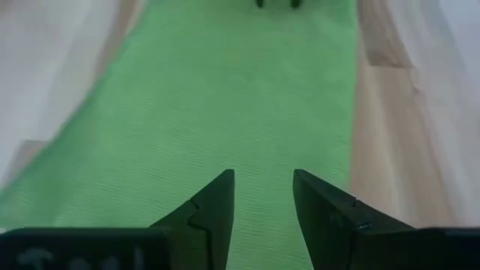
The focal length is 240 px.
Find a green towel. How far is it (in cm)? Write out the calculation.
Location: (222, 94)
Endpoints: (70, 119), (349, 138)
Size in the image = √((349 − 70)² + (138 − 119)²) = 280 px
Real size ≈ 20.7 cm
Depth = focal length × real size / size in the image = 240 × 20.7 / 280 = 17.7 cm
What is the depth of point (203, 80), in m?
0.198
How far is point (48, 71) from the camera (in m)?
0.201
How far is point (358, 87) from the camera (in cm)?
19.9
